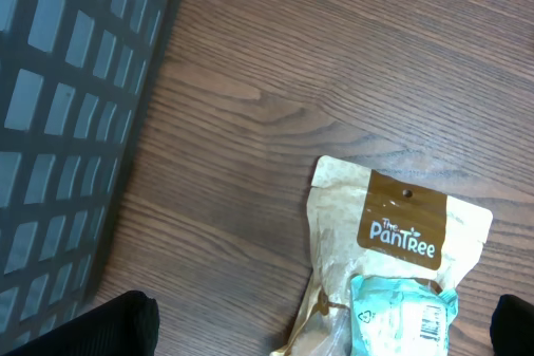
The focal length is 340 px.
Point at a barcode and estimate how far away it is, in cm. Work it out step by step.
Pixel: (433, 315)
Endpoints: (429, 339), (434, 306)
Apparent size = √((434 - 429)² + (339 - 306)²) = 33 px
Actual size ≈ 2.3 cm
Distance from the camera = focal length · actual size / apparent size = 340 · 2.3 / 33 = 23.7 cm
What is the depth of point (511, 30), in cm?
28.3
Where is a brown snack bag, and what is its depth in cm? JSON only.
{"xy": [393, 230], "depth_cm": 25.8}
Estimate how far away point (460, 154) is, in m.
0.287
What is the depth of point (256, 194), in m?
0.290
